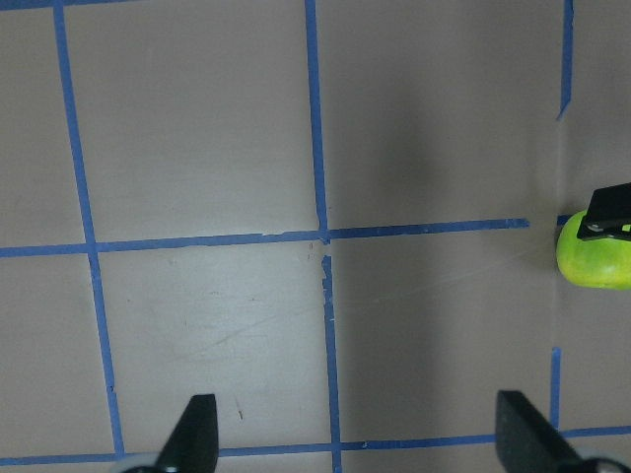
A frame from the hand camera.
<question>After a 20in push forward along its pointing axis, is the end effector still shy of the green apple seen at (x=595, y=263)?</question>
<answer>no</answer>
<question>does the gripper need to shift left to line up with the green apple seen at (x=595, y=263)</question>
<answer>no</answer>
